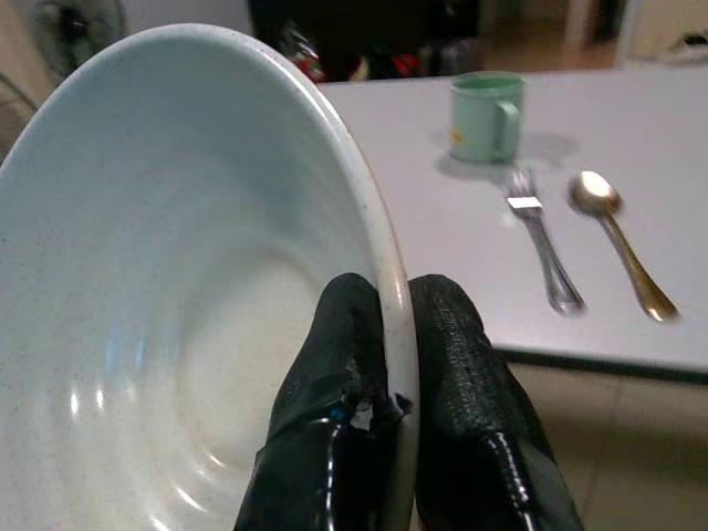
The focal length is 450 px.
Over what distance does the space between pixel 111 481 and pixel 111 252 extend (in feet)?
0.248

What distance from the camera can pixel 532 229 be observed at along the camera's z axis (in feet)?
1.302

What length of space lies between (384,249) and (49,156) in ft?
0.410

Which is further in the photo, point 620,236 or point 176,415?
point 620,236

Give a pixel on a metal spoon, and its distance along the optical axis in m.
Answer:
[621,239], 0.366 m

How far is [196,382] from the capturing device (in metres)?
0.144

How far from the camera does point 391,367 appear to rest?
0.217 ft

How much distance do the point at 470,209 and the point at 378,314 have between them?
0.388 meters

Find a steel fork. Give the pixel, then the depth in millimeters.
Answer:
[542, 239], 382 millimeters

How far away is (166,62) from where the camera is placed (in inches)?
4.22

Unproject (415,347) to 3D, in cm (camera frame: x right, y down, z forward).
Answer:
(0.9, 1.3, 6.7)

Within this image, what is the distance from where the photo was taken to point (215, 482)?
136 millimetres

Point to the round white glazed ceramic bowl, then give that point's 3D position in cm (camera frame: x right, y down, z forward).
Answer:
[167, 289], at (-6.2, 1.0, 15.0)

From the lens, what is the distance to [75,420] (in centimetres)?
15.0

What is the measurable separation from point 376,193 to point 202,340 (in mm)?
95

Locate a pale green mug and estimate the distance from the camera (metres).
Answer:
(483, 114), 0.494 metres

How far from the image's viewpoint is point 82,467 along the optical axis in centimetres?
14.7

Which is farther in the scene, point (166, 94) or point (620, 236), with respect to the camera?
point (620, 236)

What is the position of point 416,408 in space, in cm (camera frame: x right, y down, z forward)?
(0.9, 2.1, 6.3)

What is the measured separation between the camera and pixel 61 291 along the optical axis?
0.152 m

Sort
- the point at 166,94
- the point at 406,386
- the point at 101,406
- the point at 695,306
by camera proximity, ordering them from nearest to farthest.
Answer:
the point at 406,386 → the point at 166,94 → the point at 101,406 → the point at 695,306
